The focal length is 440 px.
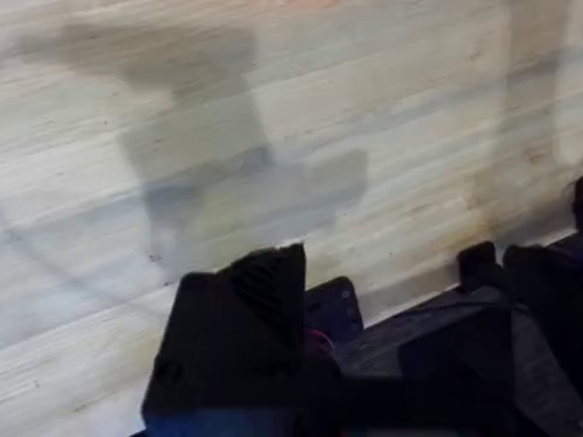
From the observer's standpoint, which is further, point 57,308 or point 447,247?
point 447,247

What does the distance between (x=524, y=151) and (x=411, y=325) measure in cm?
22.5

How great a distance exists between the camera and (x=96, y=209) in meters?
0.357

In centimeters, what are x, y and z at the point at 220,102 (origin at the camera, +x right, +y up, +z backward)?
(-5.7, 9.4, -36.2)

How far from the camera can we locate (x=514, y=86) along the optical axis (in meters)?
0.443

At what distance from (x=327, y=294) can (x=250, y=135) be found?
0.561 ft

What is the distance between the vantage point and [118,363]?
40.0 centimetres

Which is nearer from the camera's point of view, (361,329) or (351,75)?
(351,75)

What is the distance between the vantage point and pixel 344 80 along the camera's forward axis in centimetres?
38.9

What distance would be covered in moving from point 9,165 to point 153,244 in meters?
0.119

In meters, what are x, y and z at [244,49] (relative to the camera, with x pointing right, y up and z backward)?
(-0.037, 0.135, -0.357)

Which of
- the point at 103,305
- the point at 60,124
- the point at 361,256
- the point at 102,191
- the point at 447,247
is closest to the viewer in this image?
the point at 60,124

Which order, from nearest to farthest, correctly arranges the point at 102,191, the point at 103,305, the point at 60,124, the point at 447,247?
the point at 60,124
the point at 102,191
the point at 103,305
the point at 447,247

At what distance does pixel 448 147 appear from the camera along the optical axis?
1.444ft

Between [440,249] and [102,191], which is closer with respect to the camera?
[102,191]

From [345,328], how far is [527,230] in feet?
0.807

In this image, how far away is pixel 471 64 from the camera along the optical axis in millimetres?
422

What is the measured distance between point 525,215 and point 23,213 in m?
0.494

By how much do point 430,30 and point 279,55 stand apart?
144 mm

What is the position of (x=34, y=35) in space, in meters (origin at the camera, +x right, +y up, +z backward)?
(-0.178, 0.127, -0.313)

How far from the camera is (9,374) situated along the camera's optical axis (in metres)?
0.373

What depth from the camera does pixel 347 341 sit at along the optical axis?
1.496ft

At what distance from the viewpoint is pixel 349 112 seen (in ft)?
1.305
